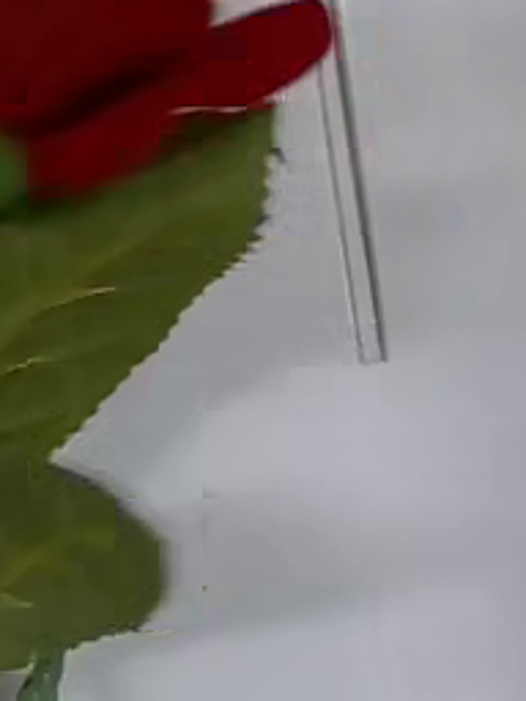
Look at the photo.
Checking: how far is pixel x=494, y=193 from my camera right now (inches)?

about 7.8in

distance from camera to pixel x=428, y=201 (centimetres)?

about 19.7cm

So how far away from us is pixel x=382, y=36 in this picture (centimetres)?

about 19.4cm

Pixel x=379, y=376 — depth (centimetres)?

about 19.6cm

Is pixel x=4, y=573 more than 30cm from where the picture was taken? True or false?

false

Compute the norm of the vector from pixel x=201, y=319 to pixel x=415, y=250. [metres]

about 0.041m

